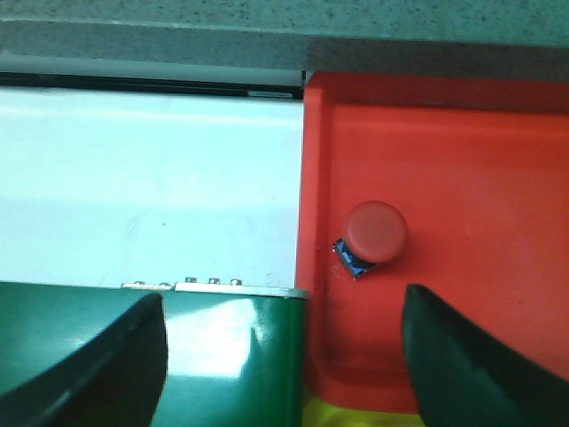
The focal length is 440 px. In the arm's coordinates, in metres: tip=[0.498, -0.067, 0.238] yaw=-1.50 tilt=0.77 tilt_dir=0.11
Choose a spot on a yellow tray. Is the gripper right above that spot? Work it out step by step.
Yellow tray: at (356, 414)
Spot straight below the gripper: (303, 360)
Error right in the picture ≈ 0.031 m
Error up in the picture ≈ -0.030 m
Picture right, in the arm's axes = (cos(yaw), sin(yaw)) = (cos(-1.50), sin(-1.50)) = (0.071, -0.997)
Picture up, in the arm's axes = (-sin(yaw), cos(yaw)) = (0.997, 0.071)
Move = error right * picture right + error up * picture up = 0.031 * (0.071, -0.997) + (-0.030) * (0.997, 0.071) = (-0.028, -0.033) m
New position = tip + move = (0.498, -0.067) + (-0.028, -0.033) = (0.470, -0.100) m
Distance to move = sqrt((-0.028)^2 + (-0.033)^2) = 0.043 m
Lined up (within 0.02 m)? 0.043 >= 0.02, so no
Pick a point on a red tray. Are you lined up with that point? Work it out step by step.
Red tray: at (480, 178)
Spot straight below the gripper: (303, 360)
Error right in the picture ≈ 0.145 m
Error up in the picture ≈ 0.138 m
Picture right, in the arm's axes = (cos(yaw), sin(yaw)) = (cos(-1.50), sin(-1.50)) = (0.071, -0.997)
Picture up, in the arm's axes = (-sin(yaw), cos(yaw)) = (0.997, 0.071)
Move = error right * picture right + error up * picture up = 0.145 * (0.071, -0.997) + 0.138 * (0.997, 0.071) = (0.148, -0.135) m
New position = tip + move = (0.498, -0.067) + (0.148, -0.135) = (0.646, -0.202) m
Distance to move = sqrt(0.148^2 + (-0.135)^2) = 0.200 m
Lined up (within 0.02 m)? 0.200 >= 0.02, so no
